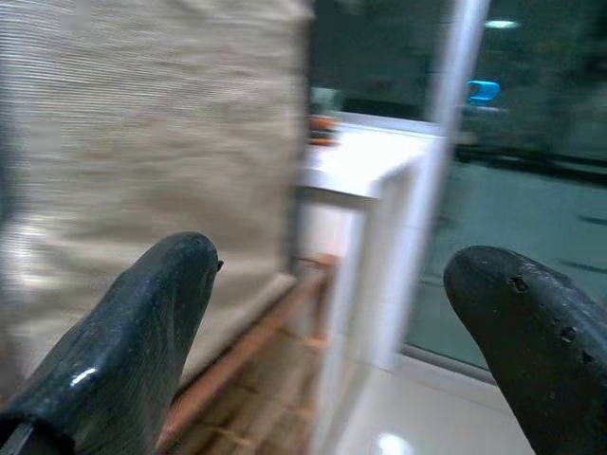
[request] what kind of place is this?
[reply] indoors, a room with glass panels
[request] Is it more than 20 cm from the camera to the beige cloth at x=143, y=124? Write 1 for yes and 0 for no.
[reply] 1
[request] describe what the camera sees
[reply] A blurry, tilted indoor view between two black gripper fingers, with beige fabric over a brown frame on the left, a white counter in the middle and glass panels on the right.
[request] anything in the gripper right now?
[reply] No, the fingers are open with nothing between them.
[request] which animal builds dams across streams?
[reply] the beaver
